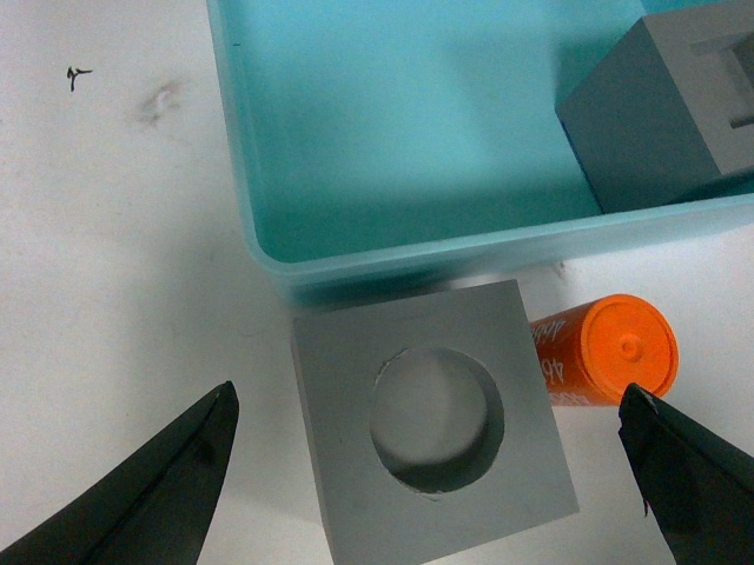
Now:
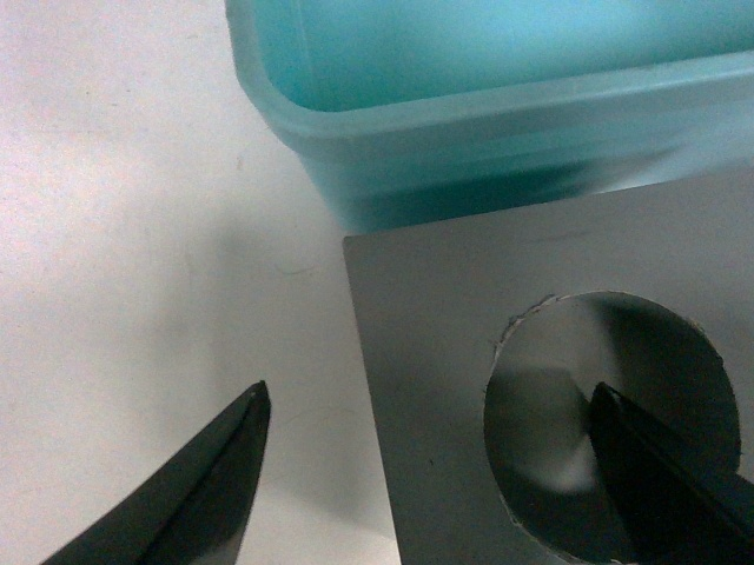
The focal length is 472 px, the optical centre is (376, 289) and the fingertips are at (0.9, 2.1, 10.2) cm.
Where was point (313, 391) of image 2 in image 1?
[262, 419]
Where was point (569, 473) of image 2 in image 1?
[419, 451]
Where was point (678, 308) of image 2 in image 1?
[471, 357]
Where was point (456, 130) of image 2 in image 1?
[357, 267]
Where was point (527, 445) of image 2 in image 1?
[394, 434]
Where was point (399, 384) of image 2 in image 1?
[322, 399]
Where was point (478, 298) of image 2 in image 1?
[366, 351]
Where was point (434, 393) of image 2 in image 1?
[342, 403]
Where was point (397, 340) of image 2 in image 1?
[321, 375]
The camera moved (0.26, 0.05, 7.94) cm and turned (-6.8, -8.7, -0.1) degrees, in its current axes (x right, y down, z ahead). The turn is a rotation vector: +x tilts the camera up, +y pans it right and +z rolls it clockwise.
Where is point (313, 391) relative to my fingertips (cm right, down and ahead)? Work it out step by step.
In image 1: (262, 419)
Lens distortion: small
Corrected for the turn = (262, 419) rotated by (6.8, 8.7, 0.1) degrees = (337, 358)
Parallax in y = 358 - 391 = -33 px
Pixels from centre = 358 - 289 = 69 px
Depth = (focal length * move down - pixels from centre * move ahead) / parallax = (472 * 0.05 - 69 * 7.94) / (-33) = (23.6 - 547.86) / (-33) = -524.26 / (-33) = 15.9 cm
Right of the camera = (x - centre x) * depth / focal length = (313 - 376) * 15.9 / 472 = -2.1 cm
Down from the camera = (y - centre y) * depth / focal length = (391 - 289) * 15.9 / 472 = 3.4 cm
From the fingertips = (right, down, depth) - fingertips = (-2.1, 3.4, 15.9) - (0.9, 2.1, 10.2) = (-3.0, 1.3, 5.7) cm
Would the fingertips close on that exact spot? no
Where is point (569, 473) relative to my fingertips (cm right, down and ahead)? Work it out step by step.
In image 1: (419, 451)
Lens distortion: small
Corrected for the turn = (419, 451) rotated by (6.8, 8.7, 0.1) degrees = (490, 394)
Parallax in x = 490 - 569 = -79 px
Pixels from centre = 490 - 376 = 114 px
Depth = (focal length * move right - pixels from centre * move ahead) / parallax = (472 * 0.26 - 114 * 7.94) / (-79) = (122.72 - 905.16) / (-79) = -782.44 / (-79) = 9.9 cm
Right of the camera = (x - centre x) * depth / focal length = (569 - 376) * 9.9 / 472 = 4.0 cm
Down from the camera = (y - centre y) * depth / focal length = (473 - 289) * 9.9 / 472 = 3.9 cm
From the fingertips = (right, down, depth) - fingertips = (4.0, 3.9, 9.9) - (0.9, 2.1, 10.2) = (3.1, 1.8, -0.3) cm
Would the fingertips close on that exact spot? maybe
